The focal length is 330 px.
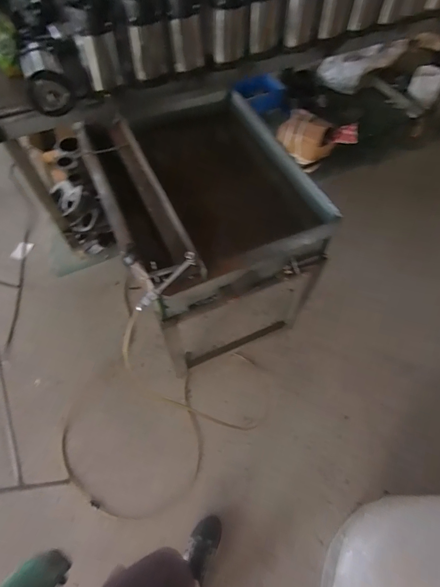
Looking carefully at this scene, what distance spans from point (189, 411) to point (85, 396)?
471mm

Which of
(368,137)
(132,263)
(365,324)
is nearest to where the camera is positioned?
(132,263)

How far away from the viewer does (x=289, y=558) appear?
3.716 feet

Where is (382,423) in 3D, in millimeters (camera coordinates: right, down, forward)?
(727, 582, 1494)

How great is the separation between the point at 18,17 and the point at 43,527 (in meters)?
2.142

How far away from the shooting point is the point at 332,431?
1.417 meters

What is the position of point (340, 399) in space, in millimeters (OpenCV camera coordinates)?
(551, 486, 1530)

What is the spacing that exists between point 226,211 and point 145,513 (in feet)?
3.881

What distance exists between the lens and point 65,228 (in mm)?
1683

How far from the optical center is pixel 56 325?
1683 millimetres

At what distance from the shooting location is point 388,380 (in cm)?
165.9

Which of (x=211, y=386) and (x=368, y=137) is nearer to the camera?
(x=211, y=386)

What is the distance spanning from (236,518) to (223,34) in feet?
5.766

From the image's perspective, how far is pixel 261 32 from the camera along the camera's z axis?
1312 millimetres

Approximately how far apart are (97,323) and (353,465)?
132.9 cm

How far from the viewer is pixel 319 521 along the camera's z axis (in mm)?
1234

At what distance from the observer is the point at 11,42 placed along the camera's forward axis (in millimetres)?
1208

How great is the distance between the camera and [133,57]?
3.887 feet

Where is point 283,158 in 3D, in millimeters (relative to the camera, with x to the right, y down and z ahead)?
(202, -428, 1063)

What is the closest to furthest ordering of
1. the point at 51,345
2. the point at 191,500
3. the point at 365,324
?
the point at 191,500 < the point at 51,345 < the point at 365,324

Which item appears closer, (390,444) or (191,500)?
(191,500)

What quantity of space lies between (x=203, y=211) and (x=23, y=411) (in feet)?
3.729

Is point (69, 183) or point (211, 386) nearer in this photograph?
point (211, 386)
